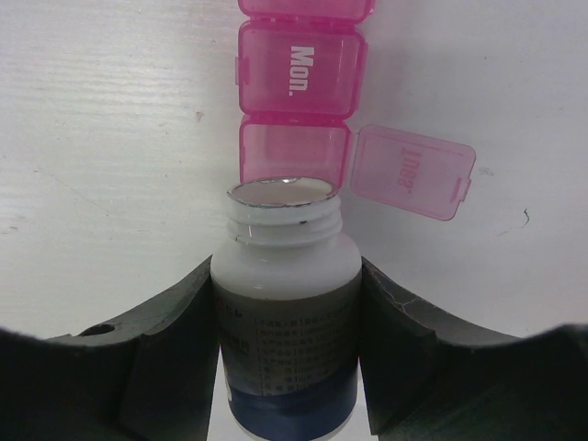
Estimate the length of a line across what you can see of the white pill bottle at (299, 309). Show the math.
Real size ≈ 4.4 cm
Edge pixels: (217, 309), (358, 309)
Size in the image = 358 − 217 = 141 px
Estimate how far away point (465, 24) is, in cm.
12.5
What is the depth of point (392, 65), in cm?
13.1
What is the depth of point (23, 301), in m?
0.19
